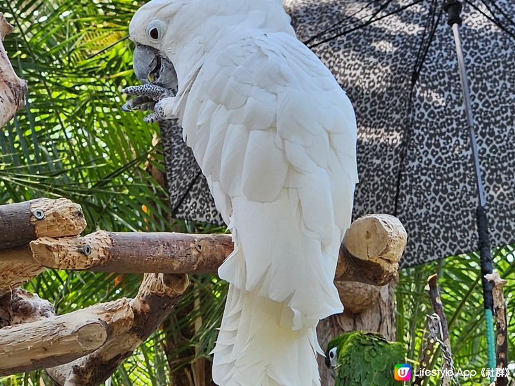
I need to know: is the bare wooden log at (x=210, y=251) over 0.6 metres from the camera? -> yes
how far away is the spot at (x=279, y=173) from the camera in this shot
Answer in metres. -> 1.023 metres
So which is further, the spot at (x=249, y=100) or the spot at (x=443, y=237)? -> the spot at (x=443, y=237)
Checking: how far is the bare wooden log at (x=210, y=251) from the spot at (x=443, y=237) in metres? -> 0.446 metres
